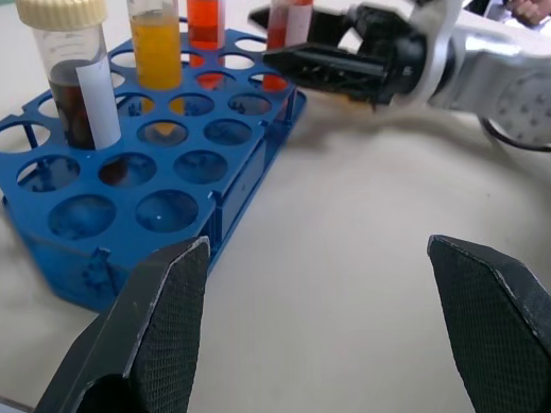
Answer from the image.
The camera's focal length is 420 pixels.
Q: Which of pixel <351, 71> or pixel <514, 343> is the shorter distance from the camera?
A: Pixel <514, 343>.
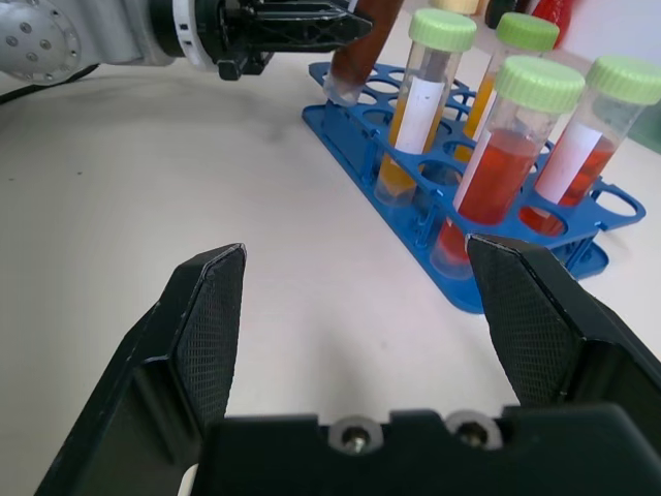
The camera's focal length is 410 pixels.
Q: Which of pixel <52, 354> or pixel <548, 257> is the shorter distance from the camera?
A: Pixel <548, 257>.
